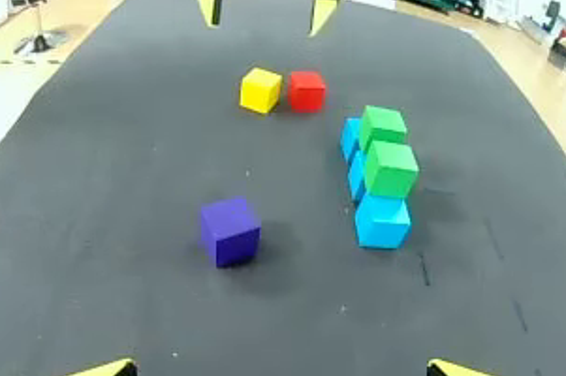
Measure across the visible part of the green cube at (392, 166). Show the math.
Real size ≈ 3.8 cm
Edge pixels: (392, 143), (392, 196)
Size in the image = 196 - 143 = 53 px
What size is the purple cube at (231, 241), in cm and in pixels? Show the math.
Real size ≈ 4.2 cm
Edge pixels: (228, 200), (233, 264)
Size in the image = √((233 - 228)² + (264 - 200)²) = 64 px
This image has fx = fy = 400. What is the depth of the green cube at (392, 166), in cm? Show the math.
Depth = focal length × real size / size in the image = 400 × 3.8 / 53 = 28.7 cm
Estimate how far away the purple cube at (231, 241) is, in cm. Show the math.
Depth = focal length × real size / size in the image = 400 × 4.2 / 64 = 26.2 cm
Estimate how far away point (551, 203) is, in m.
0.383
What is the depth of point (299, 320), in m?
0.246
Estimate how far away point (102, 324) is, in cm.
21.8
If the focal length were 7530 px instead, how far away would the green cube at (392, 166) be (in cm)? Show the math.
Depth = focal length × real size / size in the image = 7530 × 3.8 / 53 = 539.9 cm
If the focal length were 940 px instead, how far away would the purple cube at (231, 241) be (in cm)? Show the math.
Depth = focal length × real size / size in the image = 940 × 4.2 / 64 = 61.7 cm
